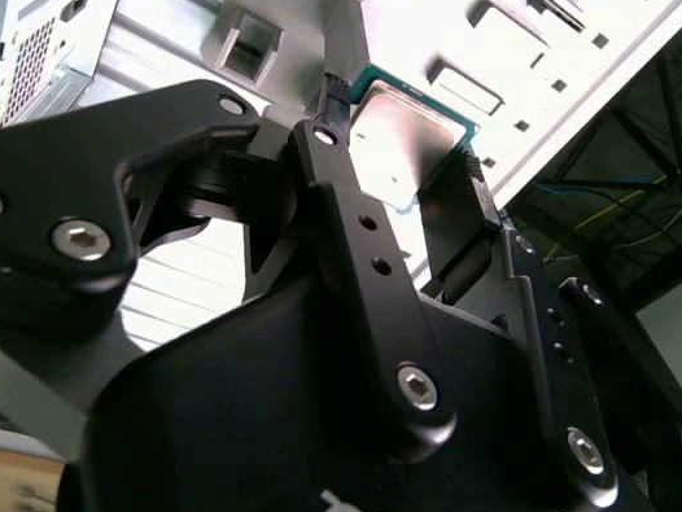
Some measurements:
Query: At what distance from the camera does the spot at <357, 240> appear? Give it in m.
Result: Maybe 0.086 m.
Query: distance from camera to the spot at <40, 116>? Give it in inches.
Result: 11.6 in, roughly.
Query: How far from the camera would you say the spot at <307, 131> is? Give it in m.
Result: That's 0.110 m.
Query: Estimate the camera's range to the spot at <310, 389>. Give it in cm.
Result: Looks like 6.9 cm.
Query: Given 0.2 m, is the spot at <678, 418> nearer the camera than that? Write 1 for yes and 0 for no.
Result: 1
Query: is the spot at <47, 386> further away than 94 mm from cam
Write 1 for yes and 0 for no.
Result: 0
